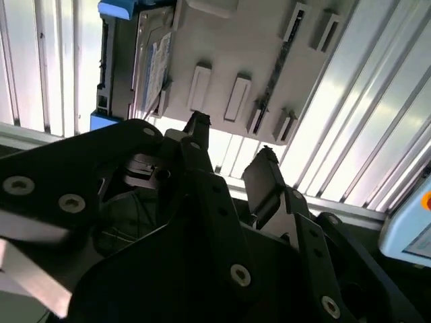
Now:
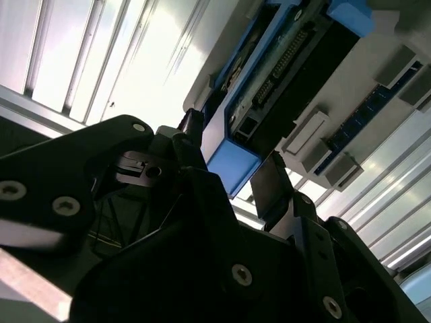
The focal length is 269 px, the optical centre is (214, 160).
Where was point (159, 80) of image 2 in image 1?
hidden
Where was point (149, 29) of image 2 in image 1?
[84, 49]
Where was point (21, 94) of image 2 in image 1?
[13, 125]
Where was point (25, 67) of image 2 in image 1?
[9, 103]
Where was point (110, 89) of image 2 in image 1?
[73, 105]
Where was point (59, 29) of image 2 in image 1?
[22, 68]
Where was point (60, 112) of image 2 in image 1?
[43, 132]
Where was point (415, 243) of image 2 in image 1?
[394, 182]
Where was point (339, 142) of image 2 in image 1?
[266, 100]
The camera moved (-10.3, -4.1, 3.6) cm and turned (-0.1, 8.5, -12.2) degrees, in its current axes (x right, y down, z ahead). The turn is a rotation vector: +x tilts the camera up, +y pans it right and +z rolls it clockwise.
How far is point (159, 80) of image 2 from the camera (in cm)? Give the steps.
Same point in image 1: hidden, so can't triangulate
Depth by eye ≈ 27.0 cm
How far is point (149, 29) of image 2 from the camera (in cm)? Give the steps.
Same point in image 1: (84, 49)
Lens distortion: small
With the camera's turn undone = (84, 49) rotated by (0.1, -8.5, 12.2) degrees = (61, 8)
Disparity in x = 61 − 149 = -88 px
Pixels from centre = 61 − 214 = -153 px
Depth = (focal length × move right − pixels from centre × move ahead) / disparity = (269 × (-10.3) − (-153) × 3.6) / (-88) = (-2770.7 − (-550.8)) / (-88) = -2219.9 / (-88) = 25.2 cm
